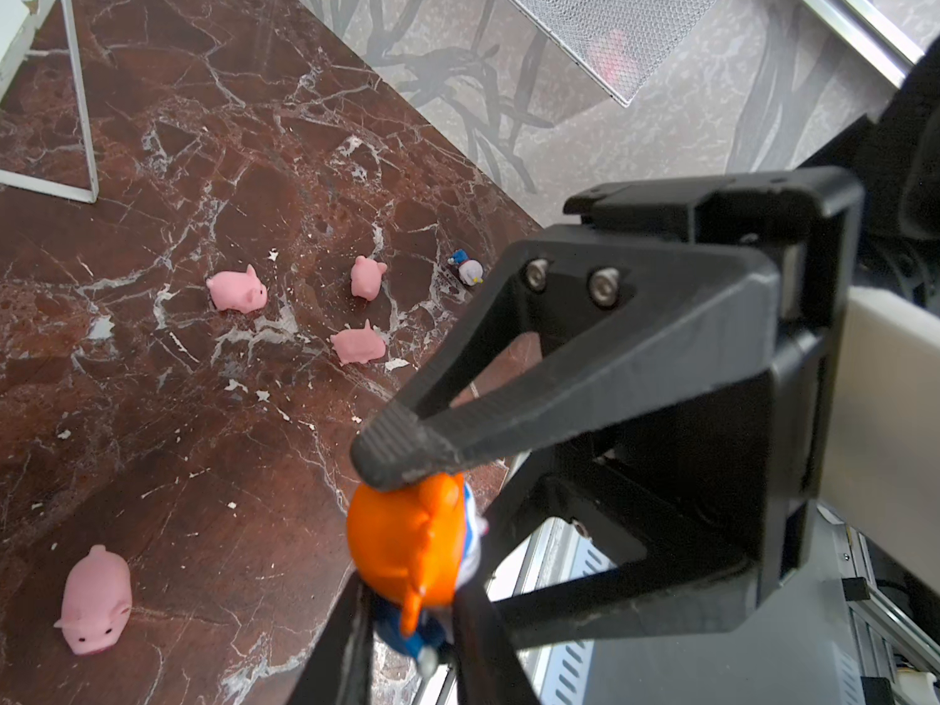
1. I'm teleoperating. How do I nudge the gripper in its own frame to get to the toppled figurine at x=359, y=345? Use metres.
0.05 left, 0.08 down, 0.29 forward
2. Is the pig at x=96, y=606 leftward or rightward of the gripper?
left
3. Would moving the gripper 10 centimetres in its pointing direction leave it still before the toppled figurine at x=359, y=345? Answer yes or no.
yes
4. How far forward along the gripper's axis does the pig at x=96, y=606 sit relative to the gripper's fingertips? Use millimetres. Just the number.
86
